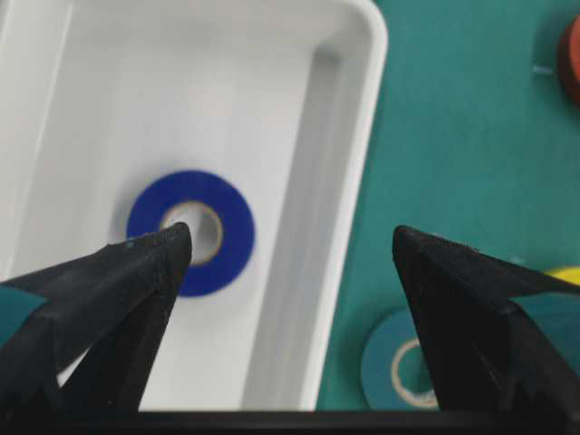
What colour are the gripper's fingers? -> Black
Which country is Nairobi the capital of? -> Kenya
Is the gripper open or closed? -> The gripper is open, with a wide gap between its two fingers.
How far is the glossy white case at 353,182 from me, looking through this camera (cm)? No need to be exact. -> Maybe 31 cm.
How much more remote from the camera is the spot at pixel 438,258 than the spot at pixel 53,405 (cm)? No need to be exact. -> The spot at pixel 438,258 is farther by 4 cm.
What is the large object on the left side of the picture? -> It is a white tray or open box.
